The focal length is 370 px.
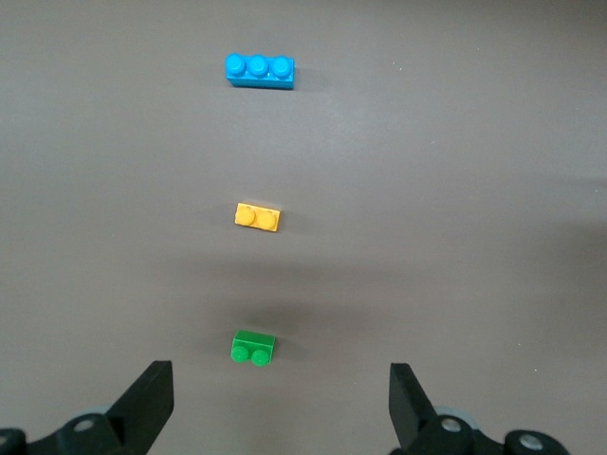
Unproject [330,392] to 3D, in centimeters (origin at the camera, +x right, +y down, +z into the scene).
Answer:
(4.0, 27.1, 61.6)

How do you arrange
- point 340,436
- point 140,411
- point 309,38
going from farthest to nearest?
point 340,436 → point 309,38 → point 140,411

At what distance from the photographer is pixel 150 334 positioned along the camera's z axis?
0.605 meters

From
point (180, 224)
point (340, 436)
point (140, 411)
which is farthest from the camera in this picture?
point (340, 436)

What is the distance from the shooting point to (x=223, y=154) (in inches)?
22.21

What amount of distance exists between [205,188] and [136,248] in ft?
0.492

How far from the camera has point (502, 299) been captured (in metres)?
0.590

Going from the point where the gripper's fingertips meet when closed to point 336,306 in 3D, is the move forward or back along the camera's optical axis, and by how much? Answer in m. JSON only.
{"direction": "forward", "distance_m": 0.431}

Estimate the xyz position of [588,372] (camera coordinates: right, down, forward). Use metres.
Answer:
(0.468, 0.233, 0.605)

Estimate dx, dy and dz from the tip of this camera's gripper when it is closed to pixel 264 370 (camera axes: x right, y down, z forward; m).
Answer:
(-0.060, 0.169, 0.447)

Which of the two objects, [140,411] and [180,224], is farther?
[180,224]

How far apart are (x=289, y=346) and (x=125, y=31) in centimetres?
54.6

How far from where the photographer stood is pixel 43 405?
0.624m

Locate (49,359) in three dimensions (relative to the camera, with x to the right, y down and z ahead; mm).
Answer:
(-432, 216, 613)

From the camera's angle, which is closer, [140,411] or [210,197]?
[140,411]

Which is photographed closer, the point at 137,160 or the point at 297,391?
the point at 137,160

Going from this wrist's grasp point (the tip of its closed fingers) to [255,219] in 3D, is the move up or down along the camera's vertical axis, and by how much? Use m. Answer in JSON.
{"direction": "up", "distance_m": 0.080}

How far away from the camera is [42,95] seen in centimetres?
55.4

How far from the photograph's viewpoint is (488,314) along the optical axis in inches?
23.38

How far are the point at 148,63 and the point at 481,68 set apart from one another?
0.497m

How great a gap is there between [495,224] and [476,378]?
0.260 meters

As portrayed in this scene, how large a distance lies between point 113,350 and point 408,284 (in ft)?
1.638

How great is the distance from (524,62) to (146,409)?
64.2 centimetres

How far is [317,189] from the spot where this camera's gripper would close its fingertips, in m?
0.426

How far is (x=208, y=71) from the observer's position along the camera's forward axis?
0.548 m

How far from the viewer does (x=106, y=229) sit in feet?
1.909

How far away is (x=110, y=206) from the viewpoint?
57.6 centimetres
